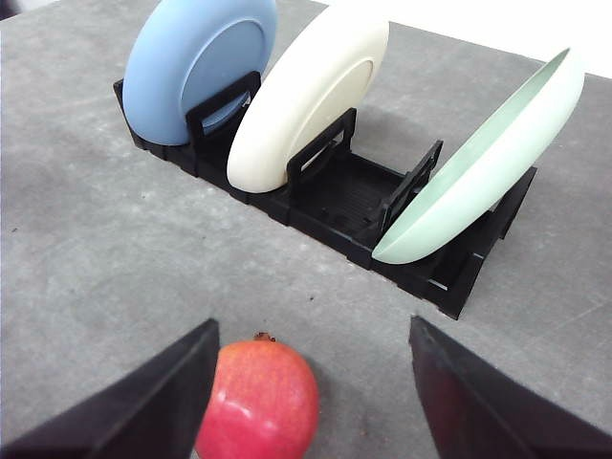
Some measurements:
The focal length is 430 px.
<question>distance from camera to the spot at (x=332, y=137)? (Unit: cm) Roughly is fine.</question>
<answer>Its depth is about 41 centimeters.</answer>
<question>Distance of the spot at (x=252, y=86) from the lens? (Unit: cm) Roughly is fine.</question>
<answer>About 48 centimeters.</answer>
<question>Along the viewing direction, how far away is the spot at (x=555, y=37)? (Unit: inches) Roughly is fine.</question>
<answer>24 inches or so.</answer>
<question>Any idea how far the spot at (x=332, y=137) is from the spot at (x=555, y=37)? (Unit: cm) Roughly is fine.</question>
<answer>Straight line: 43 centimeters.</answer>
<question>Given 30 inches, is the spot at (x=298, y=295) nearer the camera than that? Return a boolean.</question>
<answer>True</answer>
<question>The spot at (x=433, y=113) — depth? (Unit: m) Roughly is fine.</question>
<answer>Approximately 0.55 meters.</answer>
